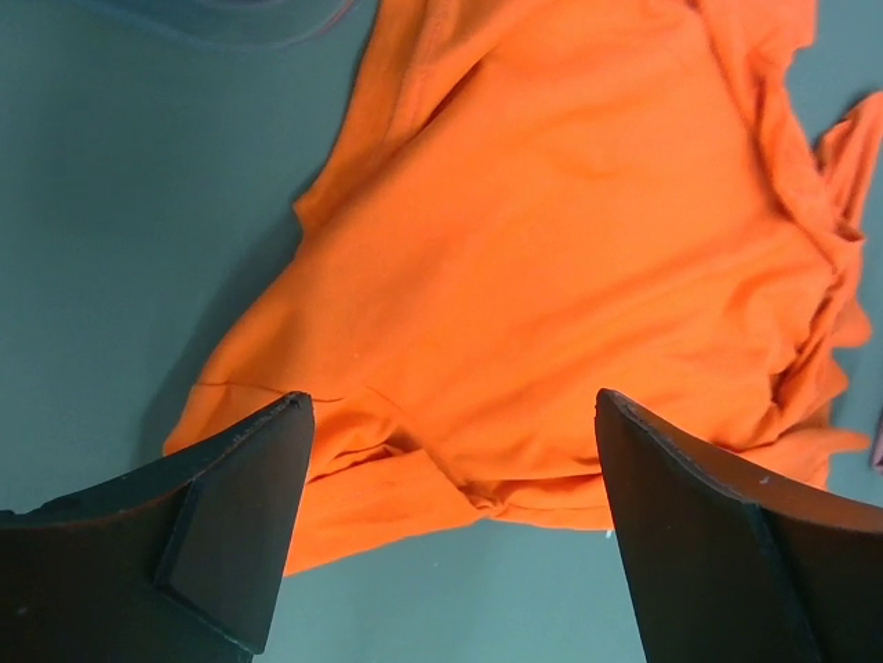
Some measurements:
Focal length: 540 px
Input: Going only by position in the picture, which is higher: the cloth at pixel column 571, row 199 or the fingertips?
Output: The cloth at pixel column 571, row 199 is higher in the picture.
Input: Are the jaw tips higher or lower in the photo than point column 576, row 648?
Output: In the photo, the jaw tips appear higher than point column 576, row 648.
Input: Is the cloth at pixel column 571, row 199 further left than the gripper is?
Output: no
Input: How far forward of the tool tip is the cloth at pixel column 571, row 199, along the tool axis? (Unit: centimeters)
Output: 16.2 centimeters more.
